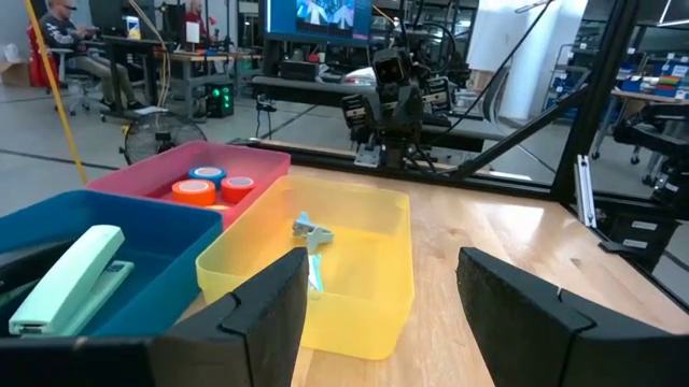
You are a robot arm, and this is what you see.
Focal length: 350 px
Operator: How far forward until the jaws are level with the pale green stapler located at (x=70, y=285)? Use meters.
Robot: Around 0.139 meters to go.
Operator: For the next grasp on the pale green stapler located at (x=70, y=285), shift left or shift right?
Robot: The answer is left.
